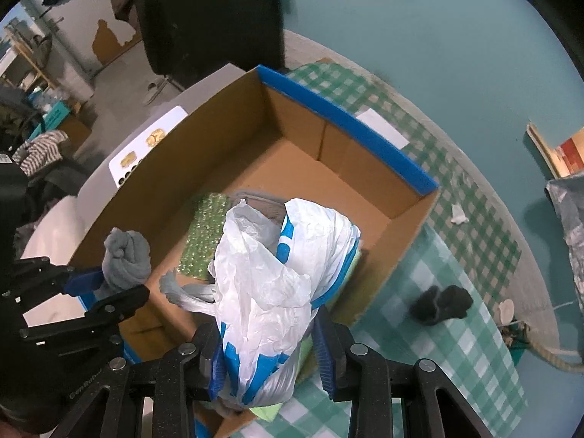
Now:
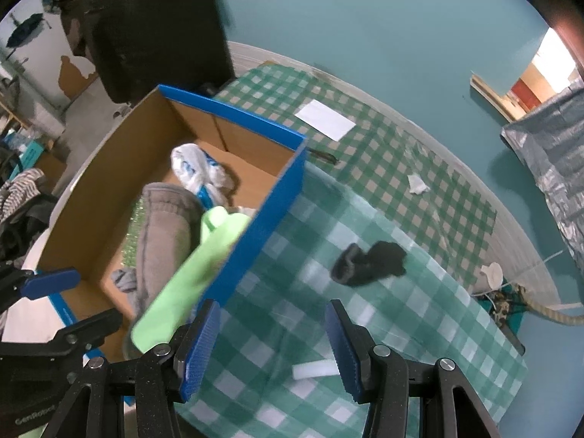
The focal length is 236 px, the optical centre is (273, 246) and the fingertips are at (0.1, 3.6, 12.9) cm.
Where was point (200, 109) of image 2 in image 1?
[312, 109]
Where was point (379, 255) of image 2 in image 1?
[455, 301]
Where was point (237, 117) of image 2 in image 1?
[358, 133]
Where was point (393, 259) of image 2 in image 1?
[463, 305]
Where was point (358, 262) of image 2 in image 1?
[440, 306]
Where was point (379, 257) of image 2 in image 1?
[454, 302]
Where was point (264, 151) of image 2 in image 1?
[375, 176]
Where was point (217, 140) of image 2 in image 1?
[313, 147]
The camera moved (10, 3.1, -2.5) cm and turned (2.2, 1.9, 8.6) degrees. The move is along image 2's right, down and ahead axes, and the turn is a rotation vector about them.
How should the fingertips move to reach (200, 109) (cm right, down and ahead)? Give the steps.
Match in image 1: (312, 109)
Lens distortion: too large to triangulate
Depth by eye ~ 24.0 cm
Right of the camera ~ -8.8 cm
Down from the camera ~ -16.5 cm
Offset = (right, down, depth) - fingertips = (-8.8, -16.5, 24.0) - (0.1, 3.6, 12.9) = (-8.9, -20.1, 11.1) cm
If I closed now, would that point be between the fingertips? no
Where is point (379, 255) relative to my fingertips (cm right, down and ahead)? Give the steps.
Match in image 1: (455, 301)
Lens distortion: too large to triangulate
Depth by eye ~ 24.9 cm
Right of the camera ~ 12.1 cm
Down from the camera ~ 1.1 cm
Offset = (right, down, depth) - fingertips = (12.1, 1.1, 24.9) - (0.1, 3.6, 12.9) = (12.0, -2.5, 12.0) cm
If I closed now, would that point be between the fingertips? no
